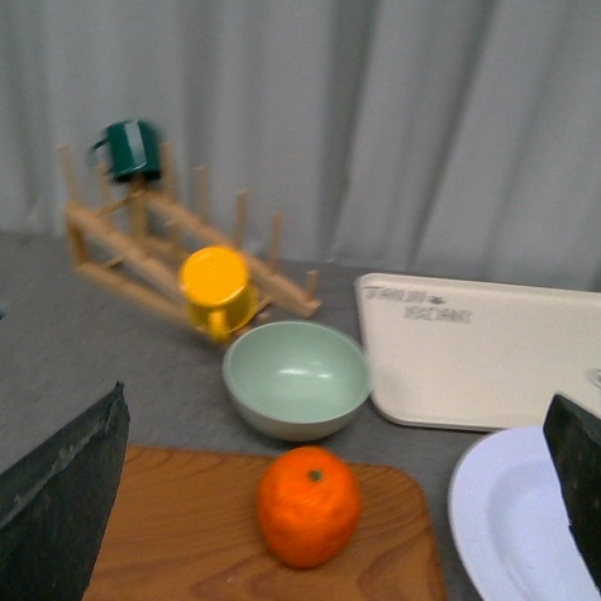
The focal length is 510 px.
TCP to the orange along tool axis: 5.8 inches
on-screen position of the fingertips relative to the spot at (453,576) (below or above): above
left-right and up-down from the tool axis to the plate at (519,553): right: 6.8 inches and down: 11.5 inches
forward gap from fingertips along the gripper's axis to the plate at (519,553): 6.3 inches
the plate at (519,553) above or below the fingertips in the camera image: below
